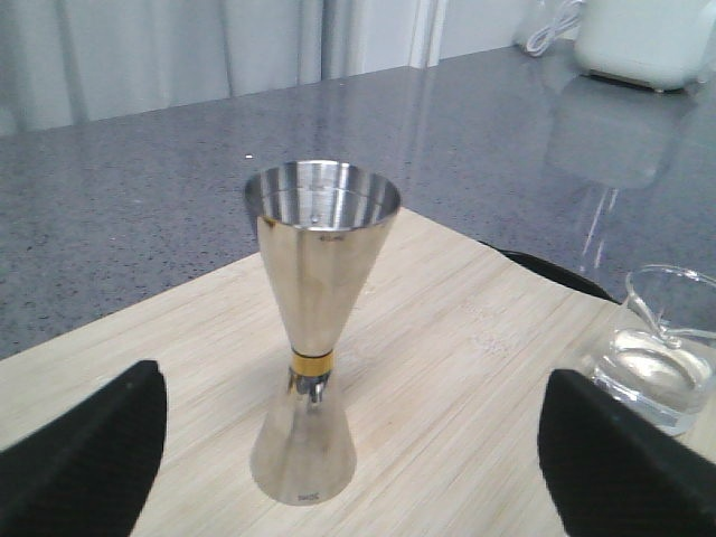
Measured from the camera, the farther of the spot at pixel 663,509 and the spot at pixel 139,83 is the spot at pixel 139,83.
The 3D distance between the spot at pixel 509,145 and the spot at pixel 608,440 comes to 0.559m.
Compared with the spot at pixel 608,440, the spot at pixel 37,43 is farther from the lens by 0.431m.
